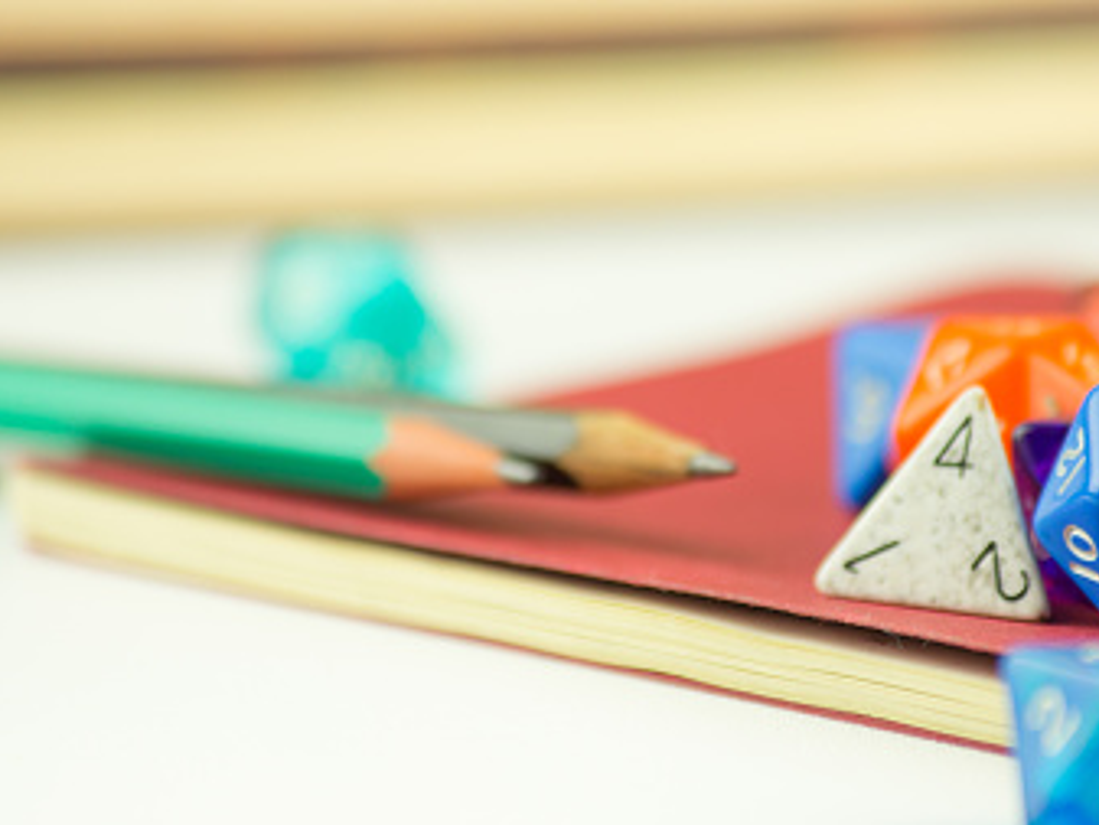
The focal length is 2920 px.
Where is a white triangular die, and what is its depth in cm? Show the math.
Pixel: (944, 529)
Opposite edges: (895, 604), (996, 422)
Apparent size = √((996 − 895)² + (604 − 422)²) = 208 px
Real size ≈ 1.7 cm
Distance from the camera = focal length × real size ÷ apparent size = 2920 × 1.7 ÷ 208 = 23.9 cm
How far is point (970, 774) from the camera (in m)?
0.22
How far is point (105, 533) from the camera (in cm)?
28.1
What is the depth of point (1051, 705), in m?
0.20
